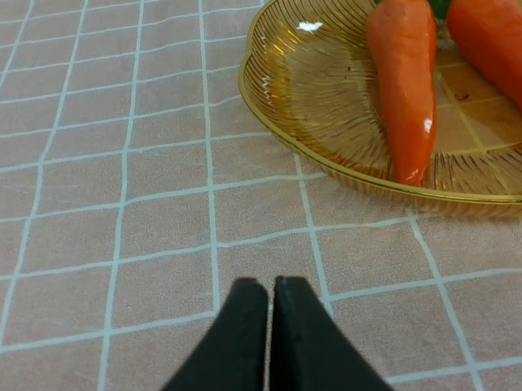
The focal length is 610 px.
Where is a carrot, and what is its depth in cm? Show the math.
Position in the image: (401, 22)
Endpoints: (377, 70), (434, 60)
Apparent size = sqrt((434 - 377)^2 + (70 - 60)^2) = 58 px
Actual size ≈ 3.1 cm
Depth = focal length * actual size / apparent size = 610 * 3.1 / 58 = 32.6 cm
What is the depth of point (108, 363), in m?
0.253
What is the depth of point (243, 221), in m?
0.302
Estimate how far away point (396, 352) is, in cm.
24.0
